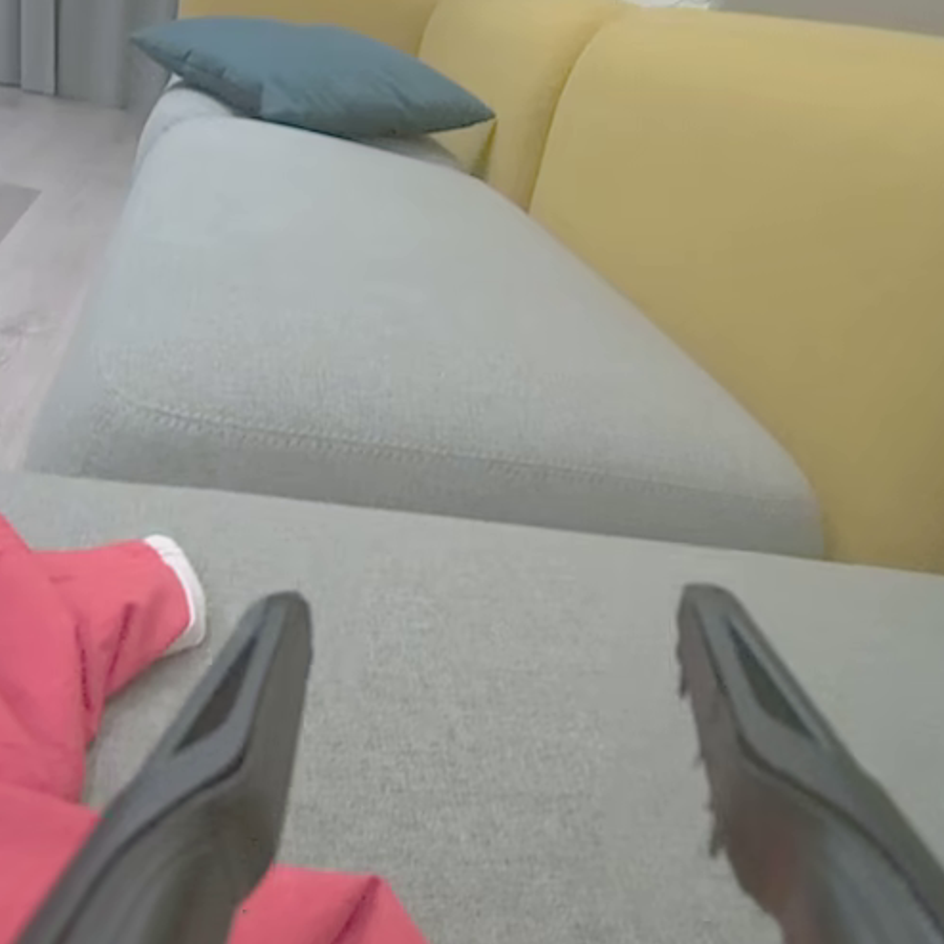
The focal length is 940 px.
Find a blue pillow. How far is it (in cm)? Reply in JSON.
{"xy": [321, 79], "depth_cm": 151.2}
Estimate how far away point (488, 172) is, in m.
1.769
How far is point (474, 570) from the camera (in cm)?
39.2
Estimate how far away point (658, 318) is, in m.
1.088
